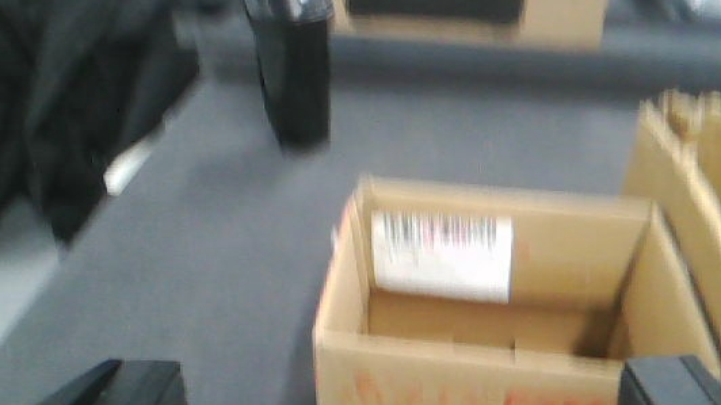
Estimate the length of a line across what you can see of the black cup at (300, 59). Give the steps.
True span ≈ 7.8 cm
Edges: (260, 68), (329, 54)
Span in the image = √((329 − 260)² + (68 − 54)²) = 70 px
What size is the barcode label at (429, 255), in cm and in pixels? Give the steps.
True span ≈ 9.8 cm
Edges: (372, 252), (510, 260)
Span in the image = √((510 − 372)² + (260 − 252)²) = 138 px
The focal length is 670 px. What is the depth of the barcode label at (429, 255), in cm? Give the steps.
Distance = focal length × true span / span in the image = 670 × 9.8 / 138 = 47.6 cm
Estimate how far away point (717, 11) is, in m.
0.988
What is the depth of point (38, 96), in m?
0.981
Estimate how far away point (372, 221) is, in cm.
46.2
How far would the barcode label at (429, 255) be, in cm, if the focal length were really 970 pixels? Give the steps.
Distance = focal length × true span / span in the image = 970 × 9.8 / 138 = 68.9 cm
